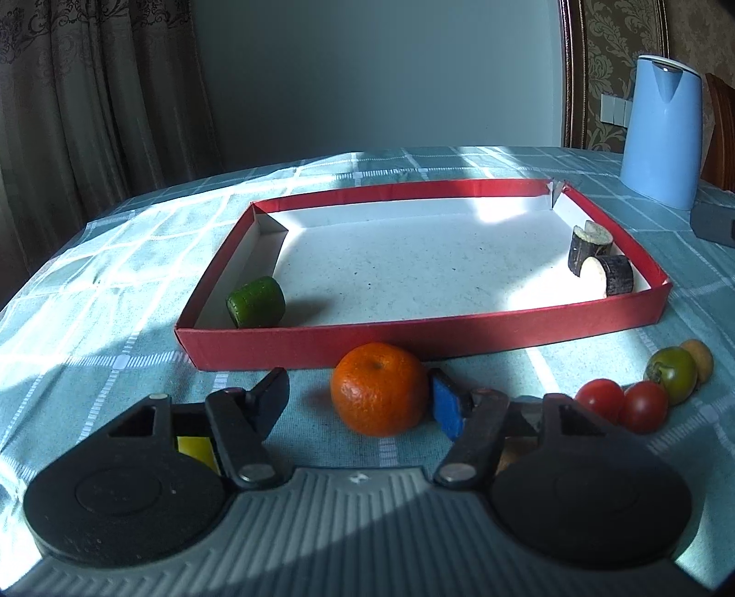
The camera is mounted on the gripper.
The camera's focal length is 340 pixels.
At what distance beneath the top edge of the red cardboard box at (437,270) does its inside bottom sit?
roughly 3 centimetres
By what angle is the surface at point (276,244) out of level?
roughly 0 degrees
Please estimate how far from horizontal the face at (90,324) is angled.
roughly 0 degrees
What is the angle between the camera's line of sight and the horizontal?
roughly 38 degrees
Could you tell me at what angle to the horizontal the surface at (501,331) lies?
roughly 81 degrees
